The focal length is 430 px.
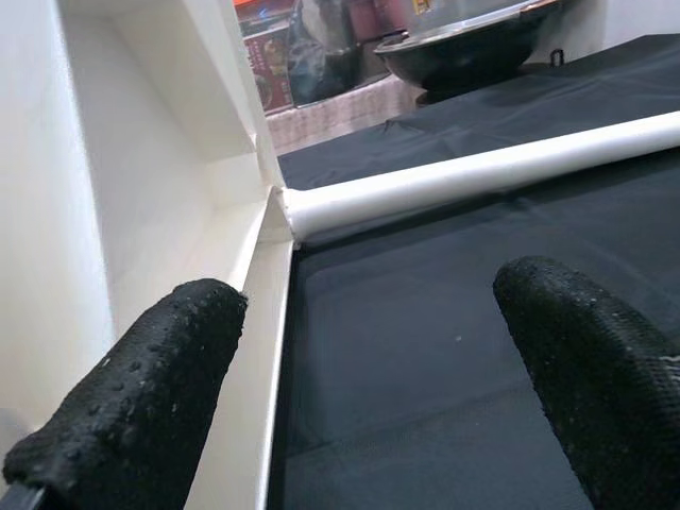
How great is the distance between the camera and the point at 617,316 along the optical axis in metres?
0.07

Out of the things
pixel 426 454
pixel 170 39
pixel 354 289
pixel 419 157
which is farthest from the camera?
pixel 419 157

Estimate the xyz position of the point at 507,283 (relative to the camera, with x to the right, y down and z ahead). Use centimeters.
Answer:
(3.7, 0.7, 9.8)

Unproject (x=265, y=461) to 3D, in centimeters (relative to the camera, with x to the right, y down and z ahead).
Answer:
(-3.4, 9.0, 18.6)

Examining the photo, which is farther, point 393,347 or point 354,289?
point 354,289

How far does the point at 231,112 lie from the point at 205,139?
0.03 meters

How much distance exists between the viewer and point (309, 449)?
0.672 feet

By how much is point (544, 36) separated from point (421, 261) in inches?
29.43

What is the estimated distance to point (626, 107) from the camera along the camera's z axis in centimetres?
48.8

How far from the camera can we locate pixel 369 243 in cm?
36.9

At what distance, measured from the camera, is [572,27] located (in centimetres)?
85.0

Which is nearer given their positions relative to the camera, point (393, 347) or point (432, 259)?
point (393, 347)

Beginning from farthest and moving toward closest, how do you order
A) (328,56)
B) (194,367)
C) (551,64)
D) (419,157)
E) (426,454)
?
1. (328,56)
2. (551,64)
3. (419,157)
4. (426,454)
5. (194,367)

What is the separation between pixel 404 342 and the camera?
0.826 ft

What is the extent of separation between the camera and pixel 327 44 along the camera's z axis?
1.07 metres

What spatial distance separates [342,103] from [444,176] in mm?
804

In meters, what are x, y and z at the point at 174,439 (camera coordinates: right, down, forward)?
(-0.027, 0.029, 0.068)

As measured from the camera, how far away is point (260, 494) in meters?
0.17

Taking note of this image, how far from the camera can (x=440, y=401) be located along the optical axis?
20.9cm

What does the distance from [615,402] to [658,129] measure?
1.249ft

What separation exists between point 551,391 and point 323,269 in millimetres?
275

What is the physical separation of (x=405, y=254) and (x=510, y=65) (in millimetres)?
677

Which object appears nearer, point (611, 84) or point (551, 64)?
point (611, 84)
